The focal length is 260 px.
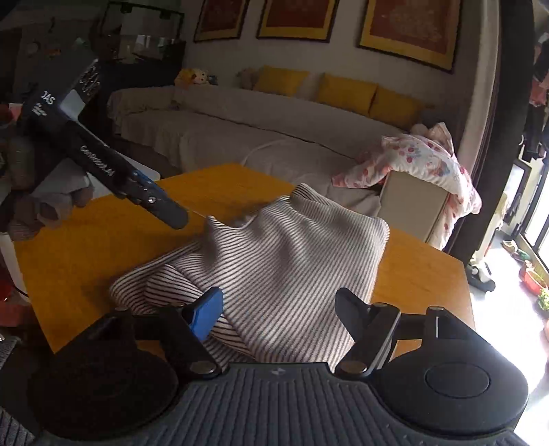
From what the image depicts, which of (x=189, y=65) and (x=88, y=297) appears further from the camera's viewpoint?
(x=189, y=65)

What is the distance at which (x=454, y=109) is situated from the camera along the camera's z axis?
1144 mm

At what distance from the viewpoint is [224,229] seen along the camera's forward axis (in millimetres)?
277

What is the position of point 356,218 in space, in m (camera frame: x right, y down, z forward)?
(0.108, -0.019, 0.339)

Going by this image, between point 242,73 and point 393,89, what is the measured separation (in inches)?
49.59

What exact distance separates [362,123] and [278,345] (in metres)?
1.610

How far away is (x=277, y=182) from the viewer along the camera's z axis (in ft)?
1.893

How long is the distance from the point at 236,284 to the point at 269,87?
1.984m

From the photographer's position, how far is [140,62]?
6.378 ft

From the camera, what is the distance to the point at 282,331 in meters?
0.182

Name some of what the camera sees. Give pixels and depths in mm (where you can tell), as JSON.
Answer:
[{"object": "floral blanket", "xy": [422, 161], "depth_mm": 750}, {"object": "table", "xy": [425, 268], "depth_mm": 392}, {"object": "sofa", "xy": [261, 126]}]

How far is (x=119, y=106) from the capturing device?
173.4cm

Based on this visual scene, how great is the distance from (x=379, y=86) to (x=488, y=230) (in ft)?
4.016

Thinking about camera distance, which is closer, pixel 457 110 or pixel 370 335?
pixel 370 335

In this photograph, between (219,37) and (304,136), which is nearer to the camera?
(304,136)

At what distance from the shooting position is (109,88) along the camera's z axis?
1.761 m

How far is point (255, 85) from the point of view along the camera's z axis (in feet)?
6.105

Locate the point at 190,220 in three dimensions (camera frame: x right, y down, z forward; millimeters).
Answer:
(-130, -18, 366)
